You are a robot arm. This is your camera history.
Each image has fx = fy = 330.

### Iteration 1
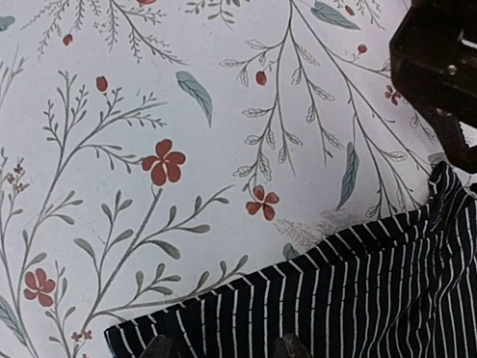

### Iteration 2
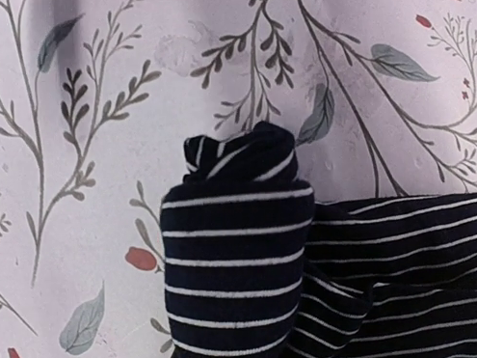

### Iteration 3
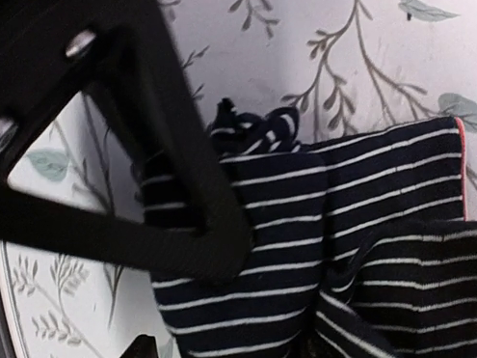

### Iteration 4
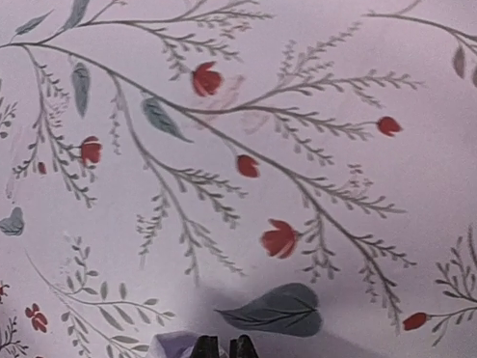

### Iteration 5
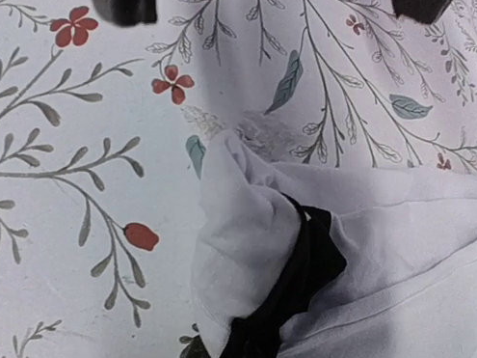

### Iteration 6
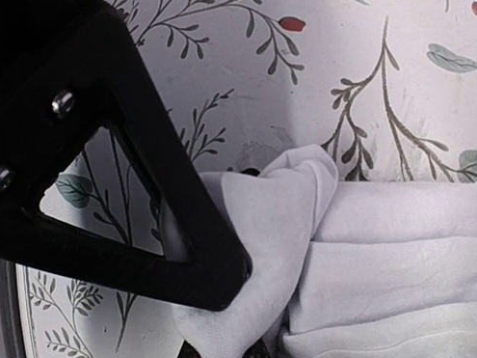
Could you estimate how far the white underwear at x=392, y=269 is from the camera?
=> About 89 mm
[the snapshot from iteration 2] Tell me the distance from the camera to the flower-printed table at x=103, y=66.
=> About 108 mm
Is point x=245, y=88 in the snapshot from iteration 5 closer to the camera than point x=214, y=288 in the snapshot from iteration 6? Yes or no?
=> No
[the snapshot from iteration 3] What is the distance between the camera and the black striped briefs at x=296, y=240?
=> About 79 mm
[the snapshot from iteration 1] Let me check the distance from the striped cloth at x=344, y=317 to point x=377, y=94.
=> About 120 mm
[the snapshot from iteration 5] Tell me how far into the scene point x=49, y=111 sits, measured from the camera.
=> About 96 mm
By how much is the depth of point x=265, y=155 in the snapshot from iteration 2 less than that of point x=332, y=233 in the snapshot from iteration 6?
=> 31 mm
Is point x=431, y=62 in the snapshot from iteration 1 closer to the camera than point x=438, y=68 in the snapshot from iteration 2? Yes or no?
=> Yes
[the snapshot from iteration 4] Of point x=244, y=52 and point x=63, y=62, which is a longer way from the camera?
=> Point x=63, y=62
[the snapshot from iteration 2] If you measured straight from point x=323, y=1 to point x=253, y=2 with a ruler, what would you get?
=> About 29 mm
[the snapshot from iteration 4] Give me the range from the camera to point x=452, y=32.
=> About 80 mm
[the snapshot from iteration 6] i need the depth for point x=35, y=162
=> About 58 mm
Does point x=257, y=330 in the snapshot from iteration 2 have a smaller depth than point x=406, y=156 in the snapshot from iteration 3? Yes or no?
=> Yes
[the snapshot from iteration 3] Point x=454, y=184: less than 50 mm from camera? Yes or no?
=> No
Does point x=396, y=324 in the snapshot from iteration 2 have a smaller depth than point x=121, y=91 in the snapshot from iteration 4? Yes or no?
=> Yes
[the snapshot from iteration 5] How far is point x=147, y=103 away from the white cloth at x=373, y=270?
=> About 101 mm
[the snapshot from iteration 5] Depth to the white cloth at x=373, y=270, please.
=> About 111 mm
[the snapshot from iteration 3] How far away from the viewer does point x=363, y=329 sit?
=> About 68 mm
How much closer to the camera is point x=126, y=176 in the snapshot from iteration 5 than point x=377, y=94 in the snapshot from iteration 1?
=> 70 mm
